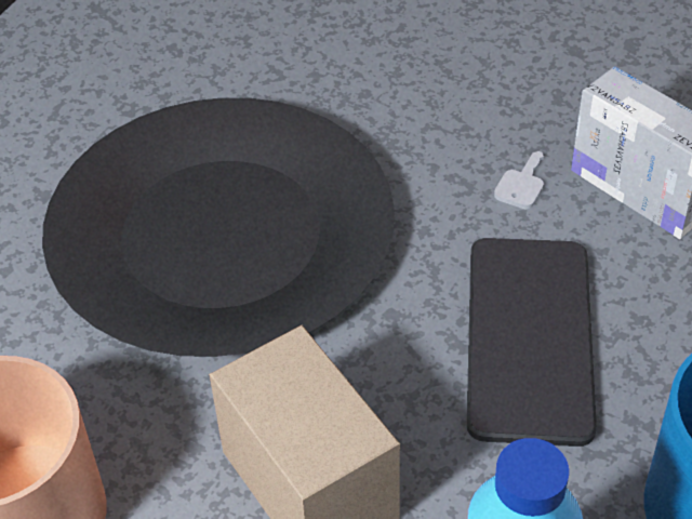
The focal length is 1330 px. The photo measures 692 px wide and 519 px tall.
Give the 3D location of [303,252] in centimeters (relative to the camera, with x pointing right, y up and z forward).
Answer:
(-2.6, 0.4, 80.7)

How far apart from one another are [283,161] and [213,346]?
0.159 m

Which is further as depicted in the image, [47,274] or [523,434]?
[47,274]

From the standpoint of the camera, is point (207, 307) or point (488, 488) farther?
point (207, 307)

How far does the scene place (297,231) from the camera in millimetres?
818

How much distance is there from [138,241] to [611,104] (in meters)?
0.296

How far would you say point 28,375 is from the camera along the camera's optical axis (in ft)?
2.196

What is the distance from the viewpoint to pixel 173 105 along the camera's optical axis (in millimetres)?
877

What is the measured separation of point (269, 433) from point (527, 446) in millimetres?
138

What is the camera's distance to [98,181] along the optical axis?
0.840 m

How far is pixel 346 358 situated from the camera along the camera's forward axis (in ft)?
2.489

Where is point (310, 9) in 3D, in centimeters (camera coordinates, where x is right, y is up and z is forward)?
(-2.5, 18.2, 96.7)

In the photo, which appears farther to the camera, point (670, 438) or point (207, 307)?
point (207, 307)

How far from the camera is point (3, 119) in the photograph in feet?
2.948

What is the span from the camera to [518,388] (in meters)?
0.732

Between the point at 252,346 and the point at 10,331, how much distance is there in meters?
0.148

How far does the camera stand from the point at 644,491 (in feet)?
2.268
